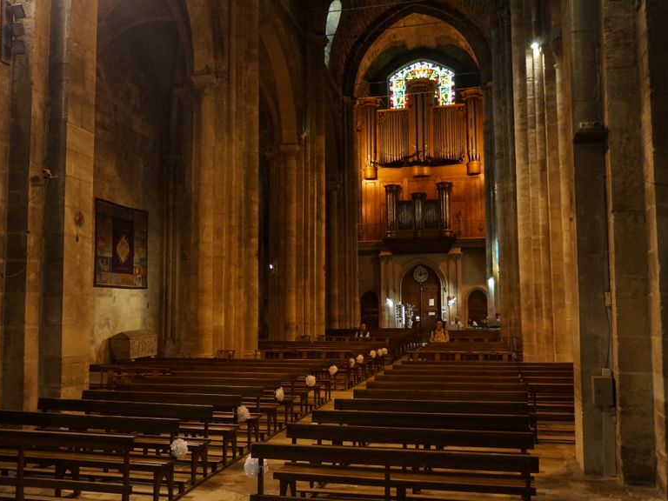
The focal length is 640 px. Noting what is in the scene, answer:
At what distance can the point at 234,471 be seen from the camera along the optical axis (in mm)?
6567

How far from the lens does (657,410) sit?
5702mm

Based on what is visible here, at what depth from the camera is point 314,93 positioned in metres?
25.8

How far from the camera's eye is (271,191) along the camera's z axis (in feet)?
82.2

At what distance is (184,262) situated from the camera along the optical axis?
653 inches

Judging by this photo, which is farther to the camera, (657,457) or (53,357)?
(53,357)

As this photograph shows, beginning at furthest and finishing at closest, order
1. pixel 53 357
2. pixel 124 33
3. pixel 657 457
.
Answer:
pixel 124 33, pixel 53 357, pixel 657 457

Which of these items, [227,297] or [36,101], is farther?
[227,297]

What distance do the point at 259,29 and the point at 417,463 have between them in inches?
772

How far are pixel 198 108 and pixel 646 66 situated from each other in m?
12.5

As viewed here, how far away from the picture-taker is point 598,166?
652 centimetres

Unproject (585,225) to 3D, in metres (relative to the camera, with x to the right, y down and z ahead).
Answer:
(2.55, -0.25, 6.54)

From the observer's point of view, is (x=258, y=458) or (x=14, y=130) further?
(x=14, y=130)

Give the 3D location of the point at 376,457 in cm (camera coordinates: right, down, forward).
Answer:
(29, 143, 443)

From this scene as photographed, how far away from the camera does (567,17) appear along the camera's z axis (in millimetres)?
7144

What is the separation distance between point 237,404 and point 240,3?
13070 mm

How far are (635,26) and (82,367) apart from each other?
7647 millimetres

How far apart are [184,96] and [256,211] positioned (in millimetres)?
4193

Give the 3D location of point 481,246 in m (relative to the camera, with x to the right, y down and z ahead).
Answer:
(7.93, -0.21, 34.59)

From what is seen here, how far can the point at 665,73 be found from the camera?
5.63 metres

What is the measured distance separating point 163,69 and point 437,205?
1793 cm

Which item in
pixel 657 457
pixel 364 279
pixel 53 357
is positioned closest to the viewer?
pixel 657 457

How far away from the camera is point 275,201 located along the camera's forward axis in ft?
81.1
